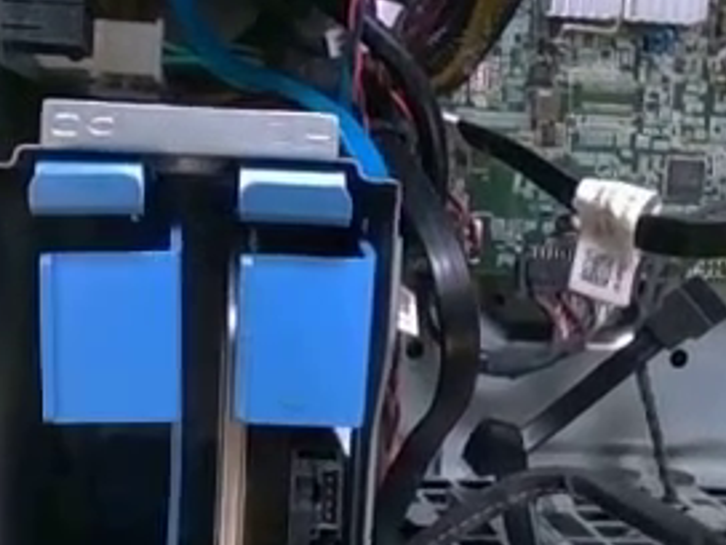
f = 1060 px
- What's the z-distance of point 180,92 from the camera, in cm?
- Roughly 22.2 centimetres.
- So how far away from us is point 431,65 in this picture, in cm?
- Its depth is about 23.7 centimetres.
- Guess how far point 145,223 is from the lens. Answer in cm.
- It's roughly 16.2 centimetres from the lens.
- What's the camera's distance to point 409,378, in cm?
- Its depth is about 31.4 centimetres.
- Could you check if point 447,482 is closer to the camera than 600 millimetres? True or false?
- True.
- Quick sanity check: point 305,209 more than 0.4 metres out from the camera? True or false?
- False.
